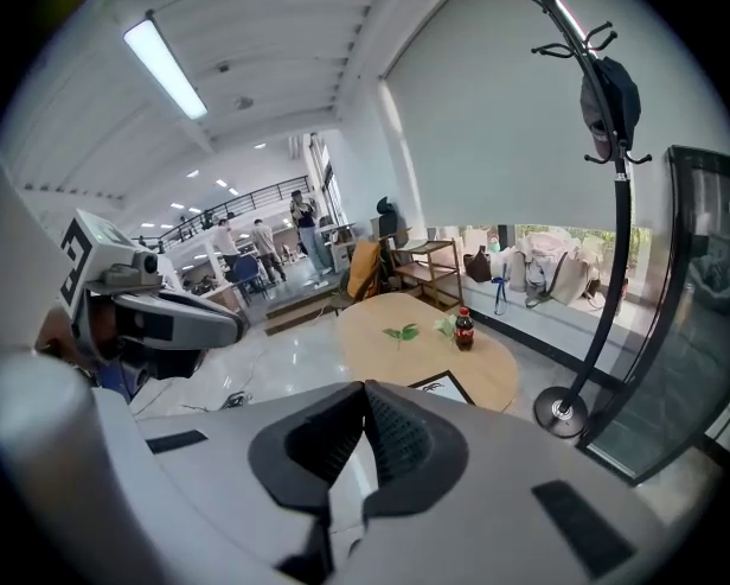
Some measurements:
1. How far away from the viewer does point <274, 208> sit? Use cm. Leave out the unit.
400.2
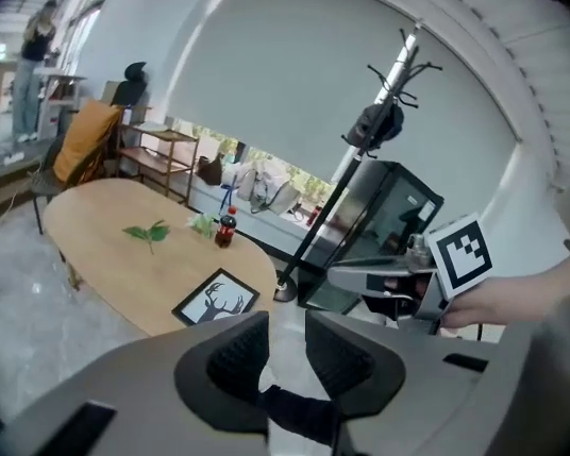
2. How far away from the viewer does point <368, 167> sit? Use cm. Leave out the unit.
97.6
